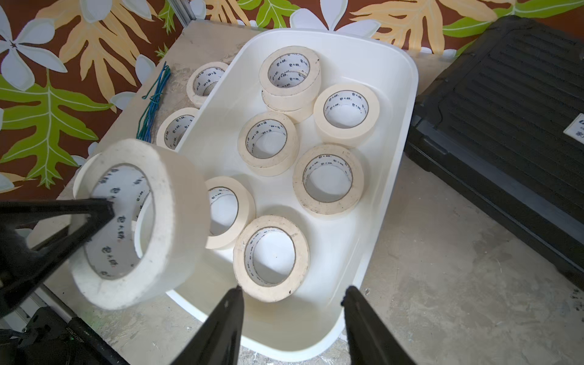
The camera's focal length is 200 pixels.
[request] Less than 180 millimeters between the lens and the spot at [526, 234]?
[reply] no
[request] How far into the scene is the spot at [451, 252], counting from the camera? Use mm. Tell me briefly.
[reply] It's roughly 305 millimeters from the lens.
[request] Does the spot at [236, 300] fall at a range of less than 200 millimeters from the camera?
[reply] yes
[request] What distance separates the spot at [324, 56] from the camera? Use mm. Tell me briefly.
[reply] About 410 millimeters from the camera.
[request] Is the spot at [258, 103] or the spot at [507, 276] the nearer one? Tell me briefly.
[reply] The spot at [507, 276].
